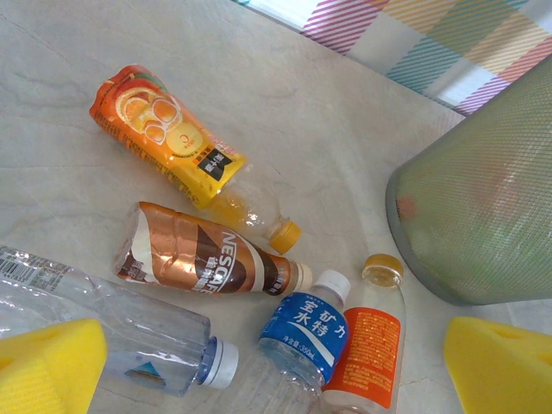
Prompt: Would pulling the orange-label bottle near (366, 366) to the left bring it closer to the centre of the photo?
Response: yes

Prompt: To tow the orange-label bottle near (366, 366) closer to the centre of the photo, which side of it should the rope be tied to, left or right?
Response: left

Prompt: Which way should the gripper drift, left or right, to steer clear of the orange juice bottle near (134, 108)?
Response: right

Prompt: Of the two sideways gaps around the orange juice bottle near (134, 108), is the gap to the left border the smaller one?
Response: yes

